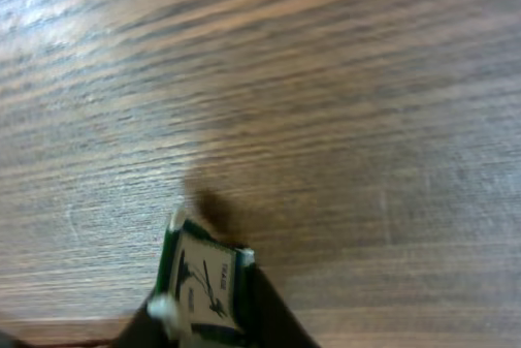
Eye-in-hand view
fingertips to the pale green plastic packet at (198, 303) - 1.0 in
